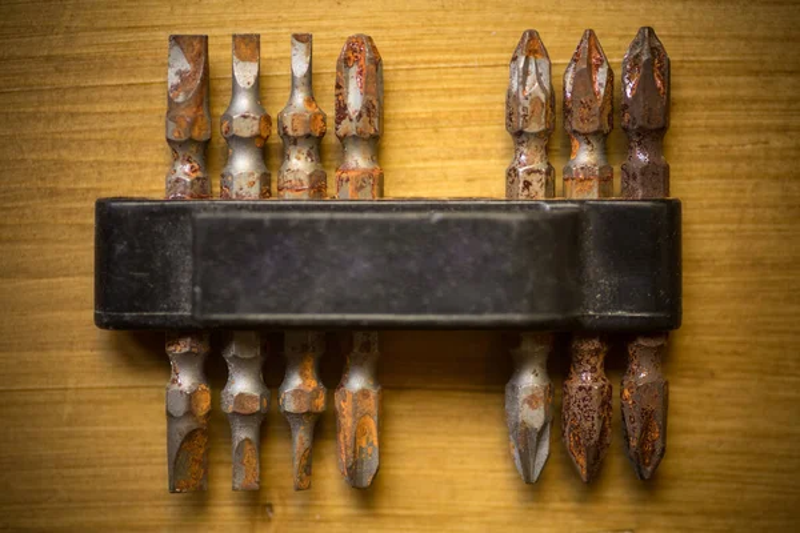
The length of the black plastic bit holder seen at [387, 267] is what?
It's 82 mm long.
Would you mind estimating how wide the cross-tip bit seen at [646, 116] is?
About 6 mm.
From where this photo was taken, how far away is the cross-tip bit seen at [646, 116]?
About 193 mm from the camera.
